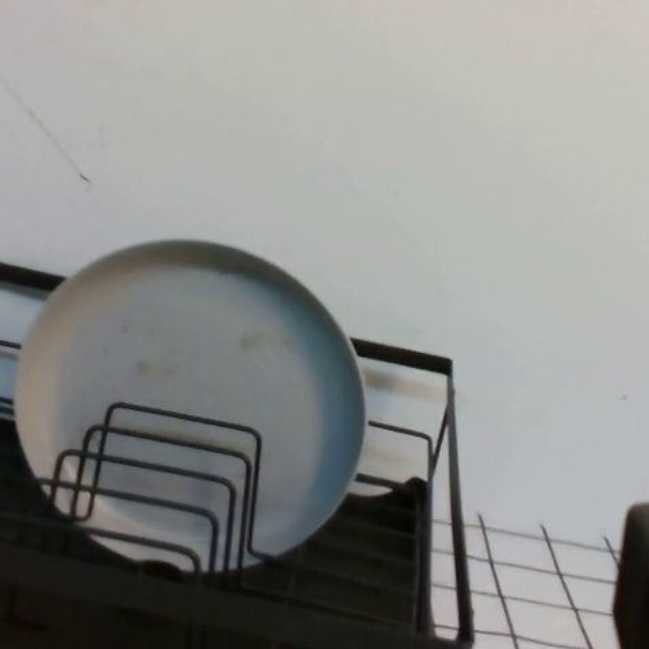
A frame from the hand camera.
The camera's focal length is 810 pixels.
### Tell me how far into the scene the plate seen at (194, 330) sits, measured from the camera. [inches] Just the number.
18.1

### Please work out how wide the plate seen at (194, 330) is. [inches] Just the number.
7.5

